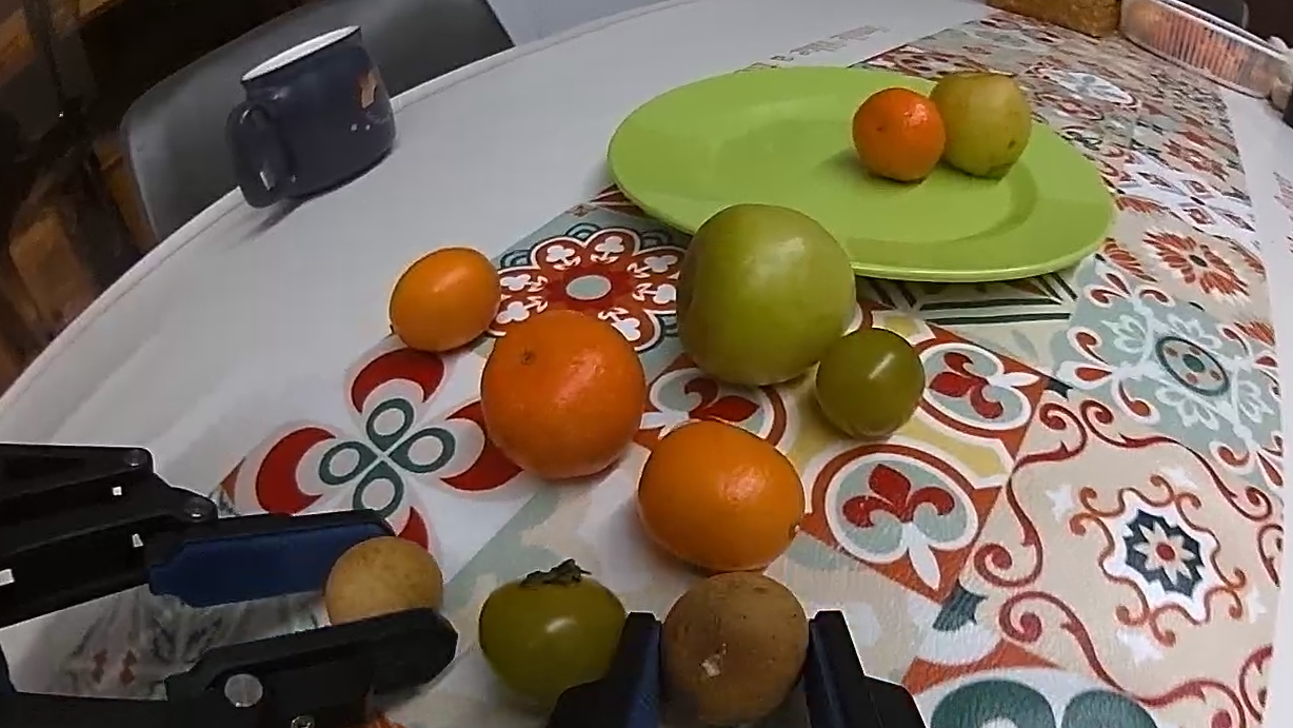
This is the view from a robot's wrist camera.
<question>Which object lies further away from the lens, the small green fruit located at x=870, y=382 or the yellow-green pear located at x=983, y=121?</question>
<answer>the yellow-green pear</answer>
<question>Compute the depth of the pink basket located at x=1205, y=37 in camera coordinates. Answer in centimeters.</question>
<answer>51 centimeters</answer>
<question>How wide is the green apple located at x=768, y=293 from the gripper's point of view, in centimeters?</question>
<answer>5 centimeters</answer>
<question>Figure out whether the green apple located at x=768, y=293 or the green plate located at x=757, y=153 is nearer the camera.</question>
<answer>the green apple</answer>
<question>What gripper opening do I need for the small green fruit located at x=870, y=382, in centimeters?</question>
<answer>3 centimeters</answer>
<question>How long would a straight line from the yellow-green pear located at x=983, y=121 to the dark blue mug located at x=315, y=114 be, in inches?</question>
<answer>13 inches</answer>
